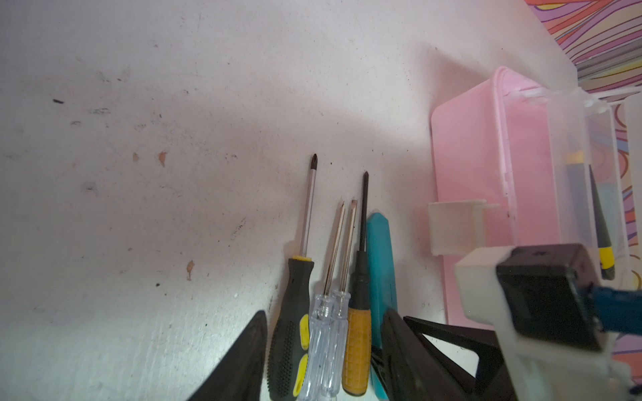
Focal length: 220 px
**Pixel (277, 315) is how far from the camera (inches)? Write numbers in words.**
six inches

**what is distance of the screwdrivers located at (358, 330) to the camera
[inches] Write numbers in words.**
seven inches

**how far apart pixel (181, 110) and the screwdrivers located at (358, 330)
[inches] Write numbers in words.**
seven inches

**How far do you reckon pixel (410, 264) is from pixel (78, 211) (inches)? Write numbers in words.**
ten inches

